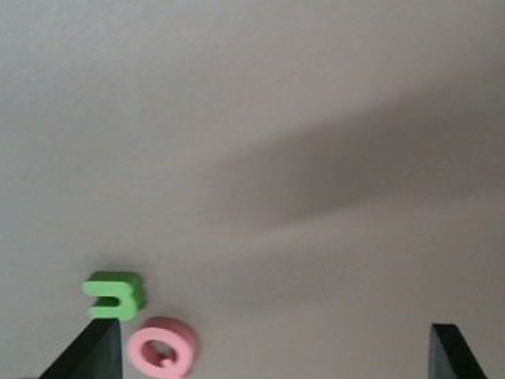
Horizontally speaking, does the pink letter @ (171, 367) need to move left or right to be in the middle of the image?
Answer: right
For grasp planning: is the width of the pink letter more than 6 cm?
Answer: nope
